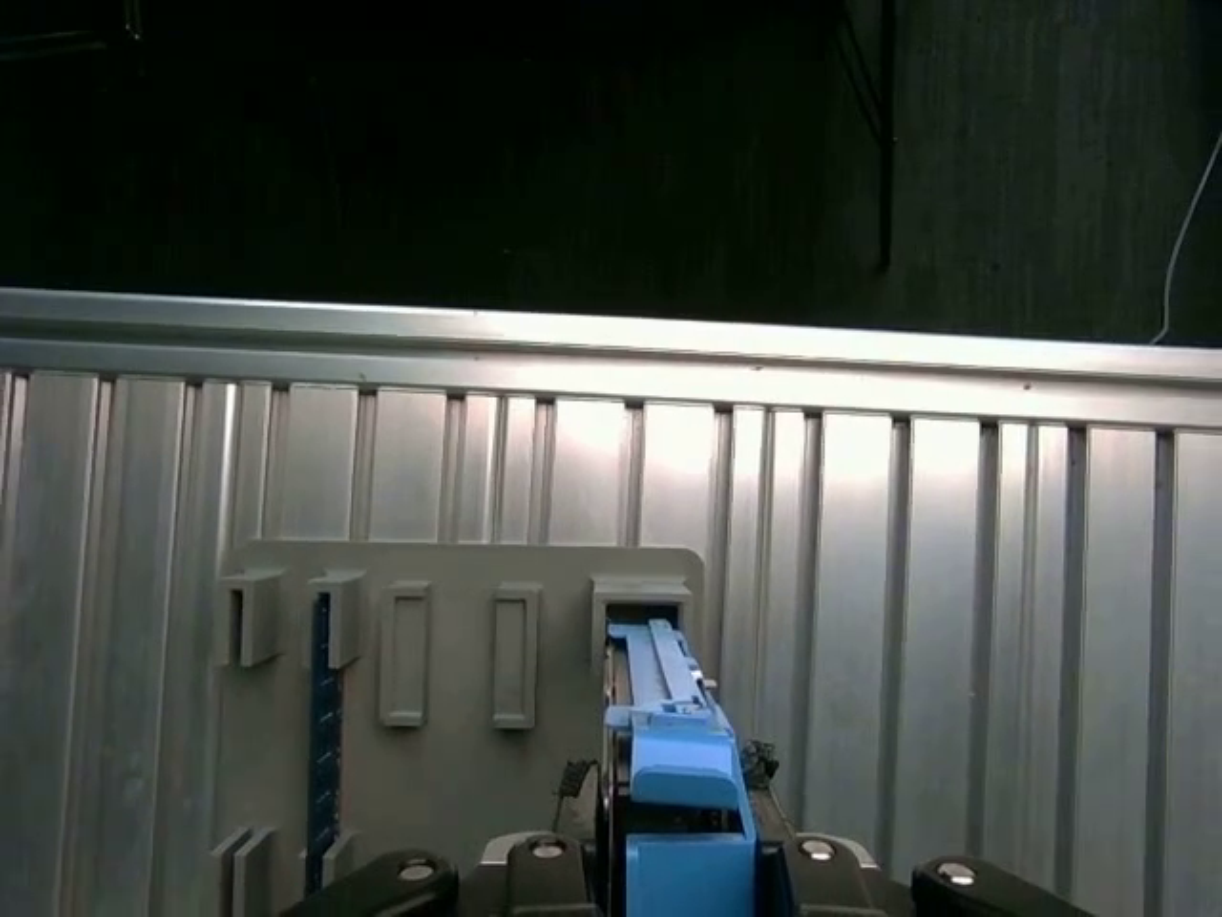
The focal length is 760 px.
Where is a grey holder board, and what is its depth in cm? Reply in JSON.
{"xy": [472, 673], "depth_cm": 31.8}
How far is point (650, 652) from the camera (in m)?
0.23
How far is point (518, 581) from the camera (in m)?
0.32
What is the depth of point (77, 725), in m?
0.33
